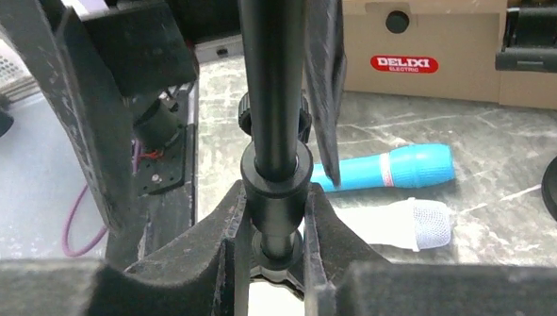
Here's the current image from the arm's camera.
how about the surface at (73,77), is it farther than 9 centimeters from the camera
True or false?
true
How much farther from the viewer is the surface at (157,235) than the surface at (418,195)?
9 centimeters
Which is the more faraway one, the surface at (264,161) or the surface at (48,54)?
the surface at (48,54)
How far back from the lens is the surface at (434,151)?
41 centimeters
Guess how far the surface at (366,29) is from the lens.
44 centimeters
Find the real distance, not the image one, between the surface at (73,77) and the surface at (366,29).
35 centimeters
